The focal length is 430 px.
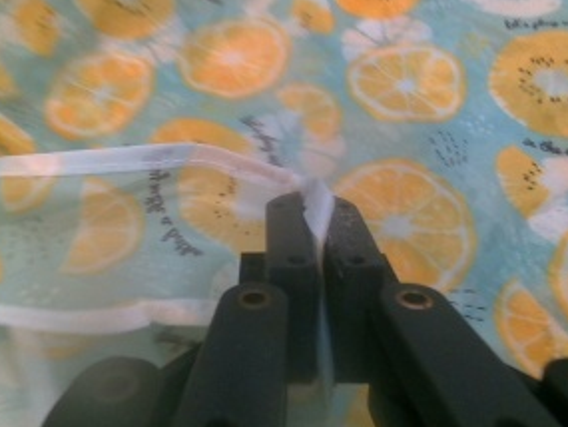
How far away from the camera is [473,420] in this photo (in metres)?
0.050

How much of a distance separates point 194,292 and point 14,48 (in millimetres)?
154

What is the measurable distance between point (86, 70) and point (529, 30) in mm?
198

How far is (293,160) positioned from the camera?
0.542ft

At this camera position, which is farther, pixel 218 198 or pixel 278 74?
pixel 278 74

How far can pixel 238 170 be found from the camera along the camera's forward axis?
6.11 inches

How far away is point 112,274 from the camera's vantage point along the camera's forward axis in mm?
138

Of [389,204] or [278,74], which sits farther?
[278,74]

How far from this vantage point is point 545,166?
0.161 meters

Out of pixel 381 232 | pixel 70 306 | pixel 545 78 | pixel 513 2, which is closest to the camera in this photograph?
pixel 70 306

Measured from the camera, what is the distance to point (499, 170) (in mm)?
161

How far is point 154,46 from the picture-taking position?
0.198 metres

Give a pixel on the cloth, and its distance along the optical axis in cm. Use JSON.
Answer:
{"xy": [543, 92], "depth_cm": 17.5}

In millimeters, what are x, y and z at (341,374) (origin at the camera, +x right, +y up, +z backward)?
(11, -30, -81)

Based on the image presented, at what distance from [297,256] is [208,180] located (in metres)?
0.080

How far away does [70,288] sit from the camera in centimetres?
13.5

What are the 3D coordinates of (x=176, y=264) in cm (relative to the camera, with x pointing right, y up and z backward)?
(-3.4, -1.6, -13.7)

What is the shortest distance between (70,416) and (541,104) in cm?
18.8
